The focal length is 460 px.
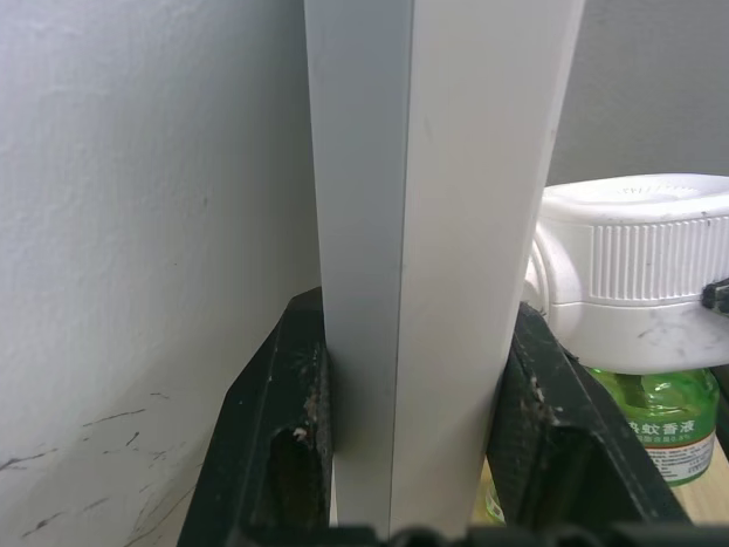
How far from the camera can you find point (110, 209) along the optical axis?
7.5 cm

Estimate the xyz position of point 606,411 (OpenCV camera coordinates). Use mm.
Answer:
(32, 18, 61)

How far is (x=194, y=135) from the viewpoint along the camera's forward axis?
3.26 inches

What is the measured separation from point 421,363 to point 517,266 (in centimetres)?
1.8

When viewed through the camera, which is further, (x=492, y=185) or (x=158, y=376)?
(x=158, y=376)

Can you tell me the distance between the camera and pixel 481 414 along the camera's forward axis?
7.1 centimetres

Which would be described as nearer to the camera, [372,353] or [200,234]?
[372,353]

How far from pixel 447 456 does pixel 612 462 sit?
0.03 meters

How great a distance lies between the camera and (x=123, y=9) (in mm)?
68

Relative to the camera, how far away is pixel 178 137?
0.264 feet

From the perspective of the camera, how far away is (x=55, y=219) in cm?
6.8

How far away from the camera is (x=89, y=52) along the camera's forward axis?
0.07 metres

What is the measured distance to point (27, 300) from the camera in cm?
6.8

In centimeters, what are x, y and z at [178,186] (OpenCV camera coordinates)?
(-3.4, -1.6, 8.3)

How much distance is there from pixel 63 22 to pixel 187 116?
22 mm

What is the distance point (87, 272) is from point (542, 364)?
0.239 ft

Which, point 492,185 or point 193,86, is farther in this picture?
point 193,86

